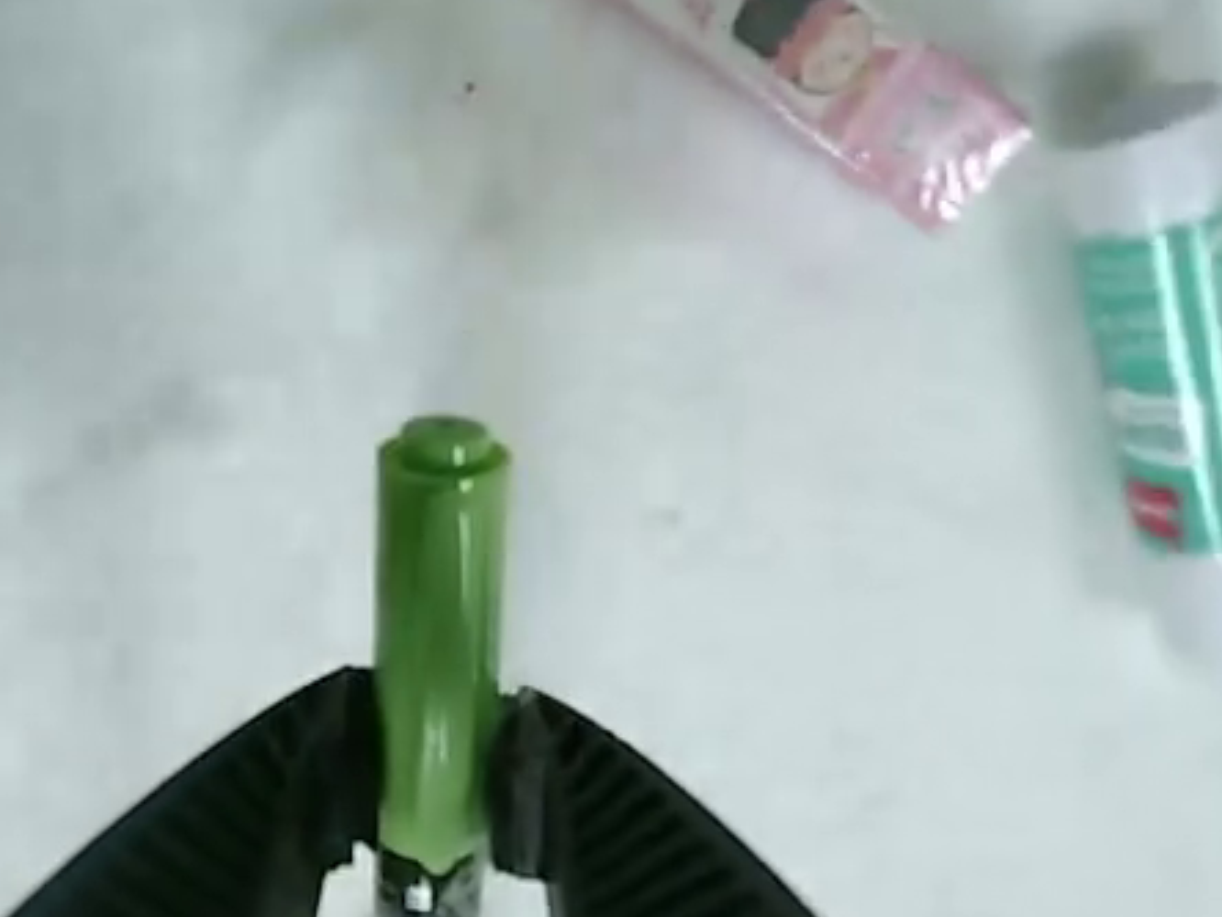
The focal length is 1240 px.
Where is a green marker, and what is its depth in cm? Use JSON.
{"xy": [441, 469], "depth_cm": 11.8}
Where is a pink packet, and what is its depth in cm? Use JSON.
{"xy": [912, 125], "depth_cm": 16.3}
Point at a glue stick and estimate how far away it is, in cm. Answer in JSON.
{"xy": [1157, 169], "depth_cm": 15.7}
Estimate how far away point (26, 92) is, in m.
0.165
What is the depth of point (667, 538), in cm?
19.3
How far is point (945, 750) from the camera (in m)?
0.211
